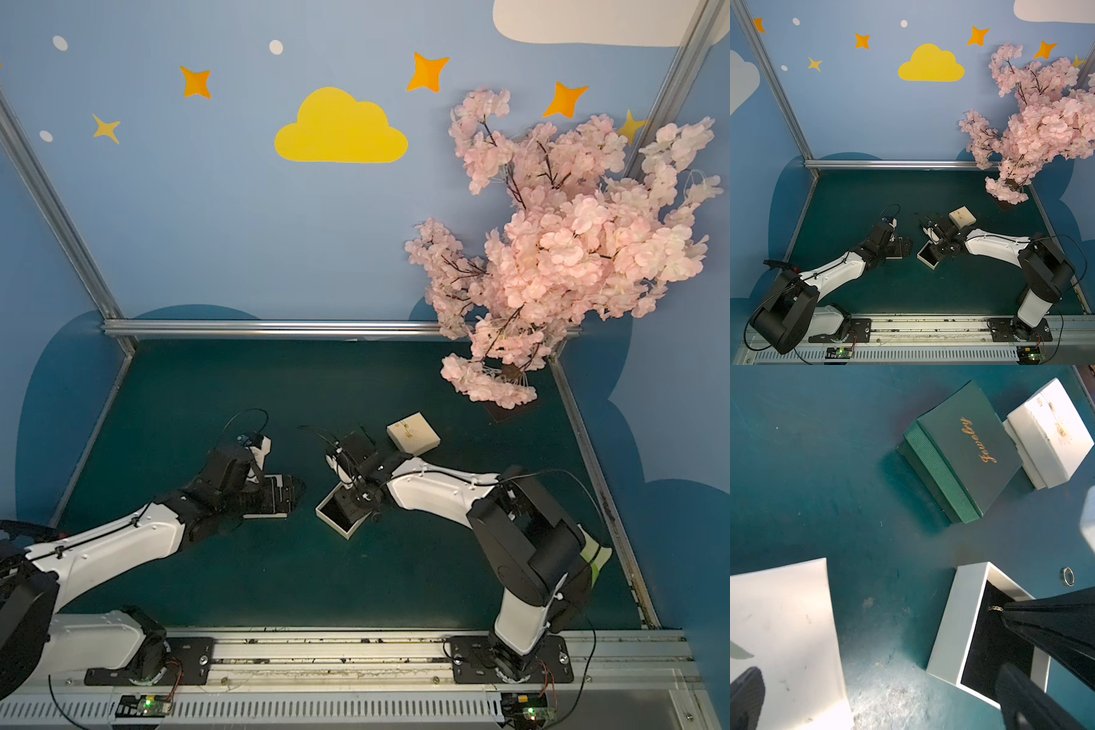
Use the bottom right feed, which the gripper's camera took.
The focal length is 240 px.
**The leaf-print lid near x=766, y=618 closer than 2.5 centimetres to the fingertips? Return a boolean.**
False

